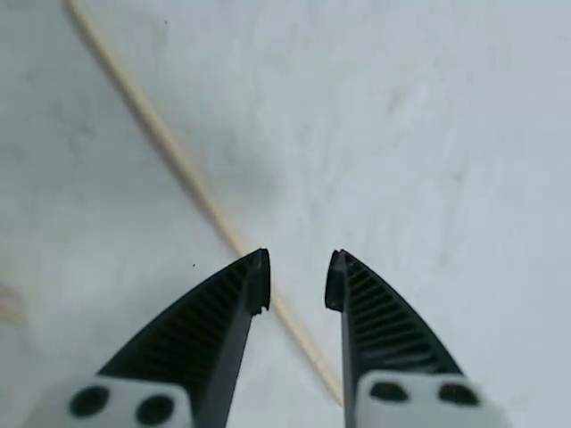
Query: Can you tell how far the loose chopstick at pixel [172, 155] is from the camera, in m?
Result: 0.166
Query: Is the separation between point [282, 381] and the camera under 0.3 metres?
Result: Yes.
